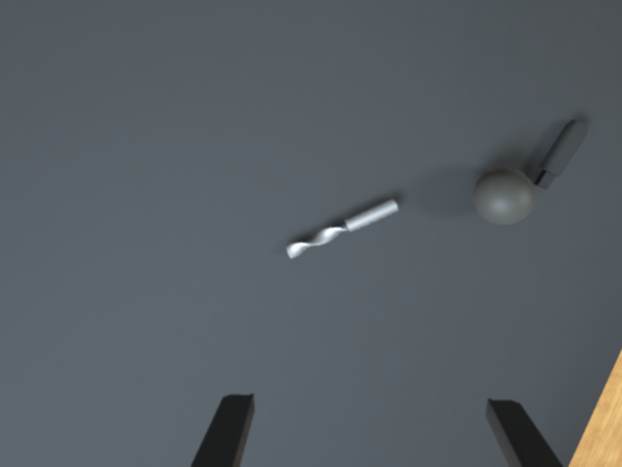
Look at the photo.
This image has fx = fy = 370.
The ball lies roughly 18 cm from the fingertips.
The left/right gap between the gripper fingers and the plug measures 15 cm right.
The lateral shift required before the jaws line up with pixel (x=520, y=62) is 12 cm right.
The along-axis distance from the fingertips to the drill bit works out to 18 cm.
